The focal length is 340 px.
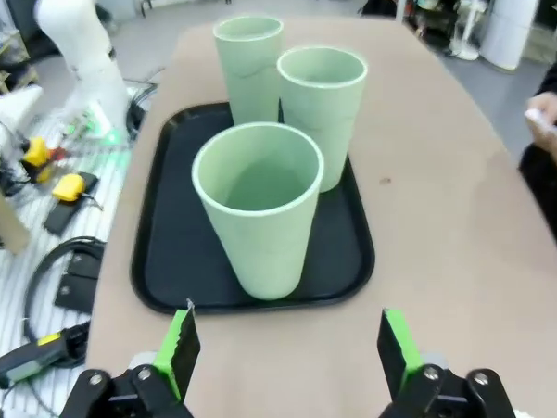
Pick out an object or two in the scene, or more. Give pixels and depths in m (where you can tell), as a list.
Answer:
- tray [159, 224]: 0.389 m
- cups [259, 209]

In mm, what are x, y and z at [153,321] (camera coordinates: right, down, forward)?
(-130, 115, 318)

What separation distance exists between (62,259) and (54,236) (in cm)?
6.7

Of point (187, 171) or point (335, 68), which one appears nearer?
point (335, 68)

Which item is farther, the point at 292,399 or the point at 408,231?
the point at 408,231

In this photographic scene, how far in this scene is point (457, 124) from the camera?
1.647 ft

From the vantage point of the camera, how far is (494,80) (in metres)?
2.22

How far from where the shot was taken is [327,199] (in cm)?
40.3

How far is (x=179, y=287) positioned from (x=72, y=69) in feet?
1.91

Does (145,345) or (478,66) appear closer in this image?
(145,345)

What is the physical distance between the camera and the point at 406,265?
349mm

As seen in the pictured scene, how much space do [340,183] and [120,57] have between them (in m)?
2.90

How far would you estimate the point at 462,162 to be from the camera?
0.45 metres

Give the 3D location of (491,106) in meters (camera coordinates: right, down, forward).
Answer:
(1.496, -0.743, 1.967)

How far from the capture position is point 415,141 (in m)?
0.47

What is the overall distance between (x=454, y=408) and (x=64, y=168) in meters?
0.83

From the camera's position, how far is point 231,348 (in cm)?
30.2

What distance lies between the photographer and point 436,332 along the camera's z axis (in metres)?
0.30
